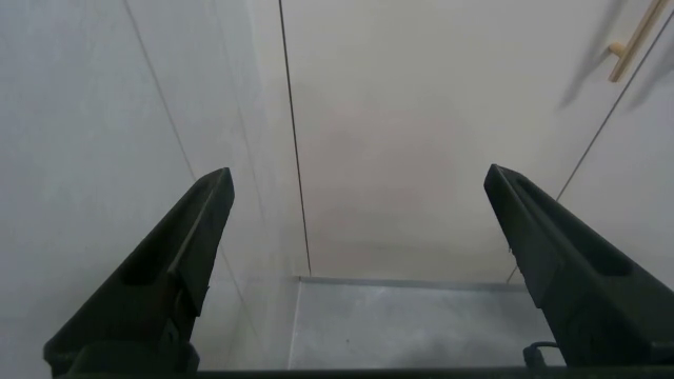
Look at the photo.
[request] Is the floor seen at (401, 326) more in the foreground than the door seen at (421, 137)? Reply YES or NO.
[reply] NO
